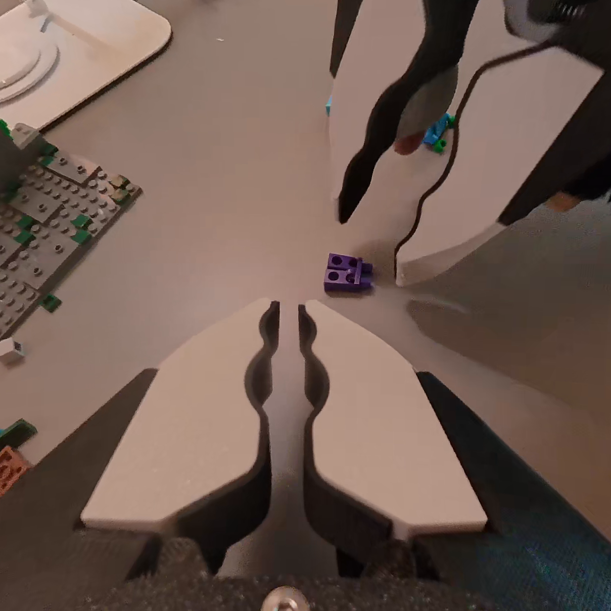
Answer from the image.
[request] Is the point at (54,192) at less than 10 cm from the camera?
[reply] No.
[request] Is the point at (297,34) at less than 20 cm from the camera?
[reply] No.
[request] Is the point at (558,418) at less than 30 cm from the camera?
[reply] Yes.
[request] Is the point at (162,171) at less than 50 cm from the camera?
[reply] Yes.
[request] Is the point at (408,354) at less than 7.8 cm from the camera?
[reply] No.
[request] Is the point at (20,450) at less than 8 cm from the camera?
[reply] No.
